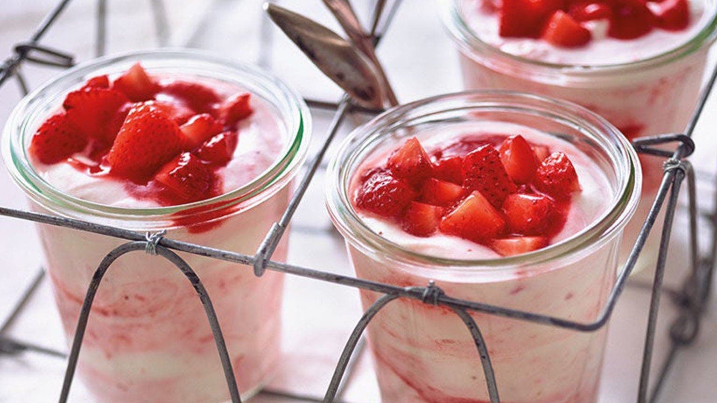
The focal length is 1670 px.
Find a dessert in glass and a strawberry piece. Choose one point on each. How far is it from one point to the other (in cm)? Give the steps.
Dessert in glass: pixel (485, 240), depth ≈ 44.1 cm
Strawberry piece: pixel (144, 144), depth ≈ 47.1 cm
Offset in the image plane ≈ 9.7 cm
Depth offset = 47.1 - 44.1 = 3.0 cm
Straight-line distance = √(offset in the image plane² + depth offset²) = √(9.7² + 3.0²) = 10.2 cm
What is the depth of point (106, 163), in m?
0.478
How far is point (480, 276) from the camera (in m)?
0.430
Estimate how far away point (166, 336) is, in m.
0.484
